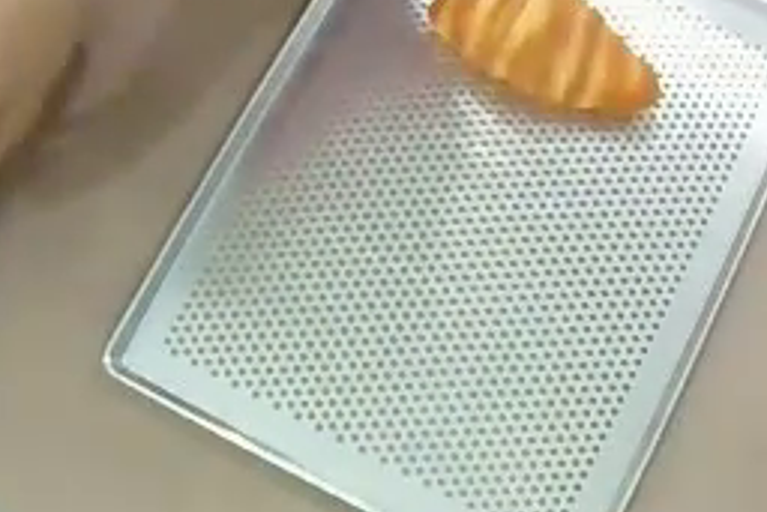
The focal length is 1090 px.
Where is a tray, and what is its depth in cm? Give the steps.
Location: (444, 318)
Opposite edges: (252, 93), (707, 328)
Span in the image = sqrt((707 - 252)**2 + (328 - 93)**2) = 512 px
True span ~ 31.1 cm
Depth = focal length * true span / span in the image = 1090 * 31.1 / 512 = 66.2 cm
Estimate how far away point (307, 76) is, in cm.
66.0
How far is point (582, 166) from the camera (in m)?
0.638
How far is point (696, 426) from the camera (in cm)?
60.8
